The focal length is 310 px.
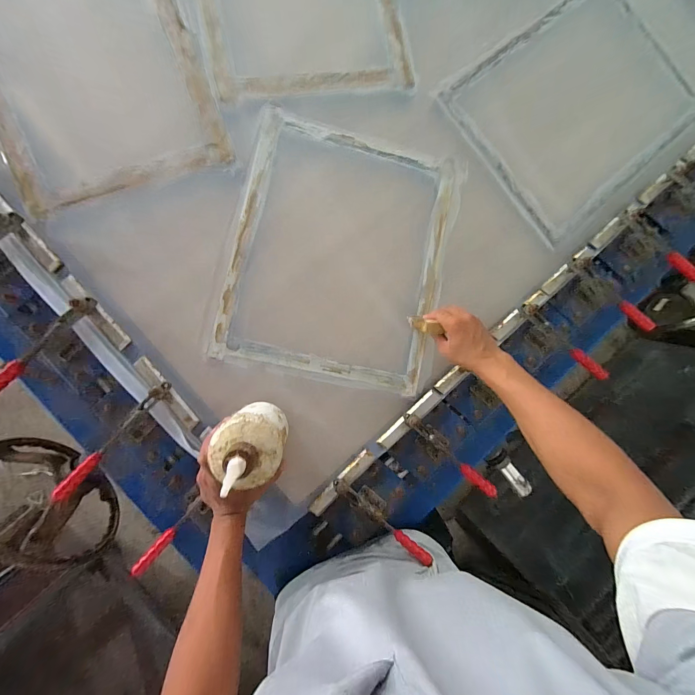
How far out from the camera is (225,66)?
0.590m

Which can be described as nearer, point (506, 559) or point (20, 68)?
point (20, 68)

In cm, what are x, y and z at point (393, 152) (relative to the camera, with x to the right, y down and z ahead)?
(9.2, -39.5, 62.1)

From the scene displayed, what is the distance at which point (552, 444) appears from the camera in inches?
14.50

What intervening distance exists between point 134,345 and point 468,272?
0.642 metres

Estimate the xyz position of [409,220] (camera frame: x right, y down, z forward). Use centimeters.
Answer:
(12.4, -25.6, 61.7)

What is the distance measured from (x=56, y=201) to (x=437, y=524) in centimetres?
96.5

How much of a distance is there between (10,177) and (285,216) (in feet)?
1.533

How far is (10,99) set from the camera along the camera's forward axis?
0.546 m

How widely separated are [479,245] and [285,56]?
1.754 ft

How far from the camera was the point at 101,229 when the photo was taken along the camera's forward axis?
53.4 cm

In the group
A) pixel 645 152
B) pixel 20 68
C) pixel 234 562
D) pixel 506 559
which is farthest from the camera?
pixel 506 559

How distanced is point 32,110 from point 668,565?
102.4cm

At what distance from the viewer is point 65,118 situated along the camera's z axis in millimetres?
554

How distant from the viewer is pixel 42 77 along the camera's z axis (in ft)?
1.819

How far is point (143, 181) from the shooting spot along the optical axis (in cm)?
55.4

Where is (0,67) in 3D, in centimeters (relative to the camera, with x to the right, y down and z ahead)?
(-61.7, -49.8, 54.5)

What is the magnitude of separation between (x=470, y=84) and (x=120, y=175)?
28.15 inches

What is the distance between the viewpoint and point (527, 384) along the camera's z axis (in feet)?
1.363

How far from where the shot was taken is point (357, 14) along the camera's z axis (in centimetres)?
62.9

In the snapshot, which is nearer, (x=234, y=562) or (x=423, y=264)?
(x=234, y=562)

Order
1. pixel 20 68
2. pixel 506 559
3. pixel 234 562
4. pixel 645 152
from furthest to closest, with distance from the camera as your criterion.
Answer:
pixel 506 559, pixel 645 152, pixel 20 68, pixel 234 562

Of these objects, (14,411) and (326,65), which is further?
(14,411)
